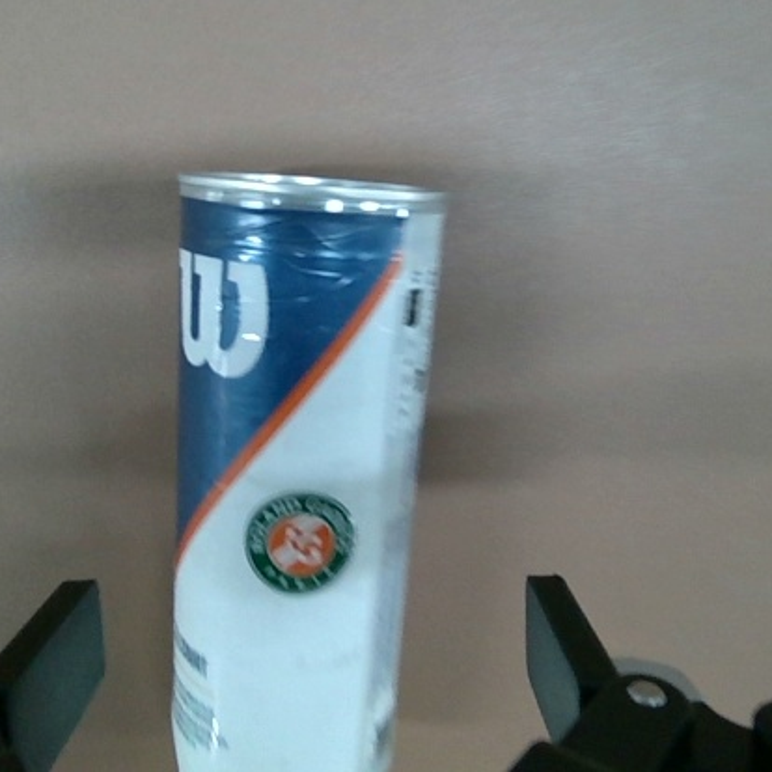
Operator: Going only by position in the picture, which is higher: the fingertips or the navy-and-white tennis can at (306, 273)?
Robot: The navy-and-white tennis can at (306, 273).
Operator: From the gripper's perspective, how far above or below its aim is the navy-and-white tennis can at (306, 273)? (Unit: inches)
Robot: up 2.8
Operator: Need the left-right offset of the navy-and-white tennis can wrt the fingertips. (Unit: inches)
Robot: left 0.1
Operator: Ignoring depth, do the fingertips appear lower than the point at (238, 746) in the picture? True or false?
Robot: False.
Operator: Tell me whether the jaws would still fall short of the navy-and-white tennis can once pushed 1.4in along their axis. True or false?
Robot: False.
